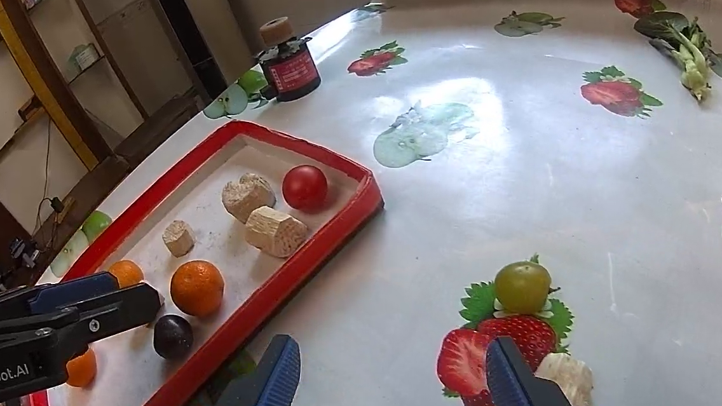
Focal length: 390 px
A gripper closing on the red tomato needs an opening of about 0.032 m.
The real-world distance between the tray seen at (138, 391) and the beige chunk seen at (276, 232) is approximately 0.145 m.
